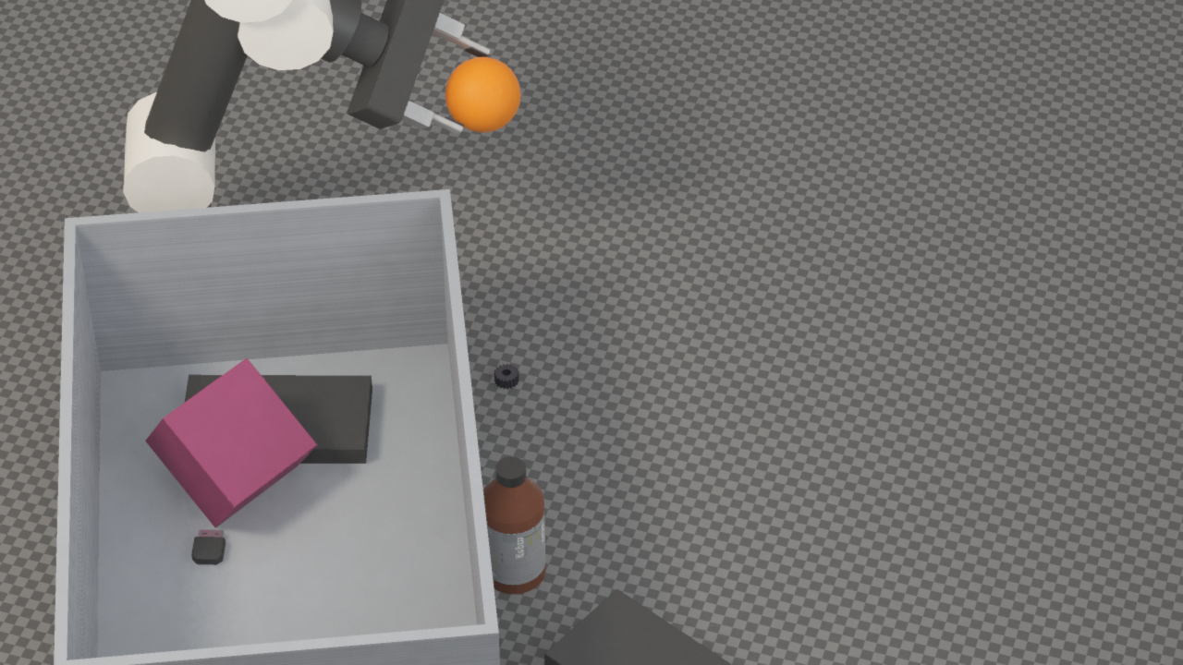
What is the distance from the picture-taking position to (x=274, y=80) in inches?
142.16

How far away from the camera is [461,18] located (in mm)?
3692

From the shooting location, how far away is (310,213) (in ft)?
10.285

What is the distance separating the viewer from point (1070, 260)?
3.384 metres

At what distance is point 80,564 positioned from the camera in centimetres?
289.4

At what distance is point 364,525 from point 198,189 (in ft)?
1.345

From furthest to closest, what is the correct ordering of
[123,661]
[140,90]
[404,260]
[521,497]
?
[140,90], [404,260], [521,497], [123,661]

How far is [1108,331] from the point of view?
3305mm

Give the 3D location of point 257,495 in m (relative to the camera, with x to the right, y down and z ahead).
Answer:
(-0.346, 0.169, 3.118)

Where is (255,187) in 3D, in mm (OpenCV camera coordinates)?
(-388, -167, 3476)

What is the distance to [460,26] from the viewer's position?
10.476 ft

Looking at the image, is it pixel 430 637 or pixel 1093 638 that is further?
pixel 1093 638

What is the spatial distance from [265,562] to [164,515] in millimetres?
127

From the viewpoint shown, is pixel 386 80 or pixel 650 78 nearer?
pixel 386 80

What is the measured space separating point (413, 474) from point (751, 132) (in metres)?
0.661

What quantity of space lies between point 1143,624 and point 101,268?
113.6cm

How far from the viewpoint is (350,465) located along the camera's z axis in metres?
3.164
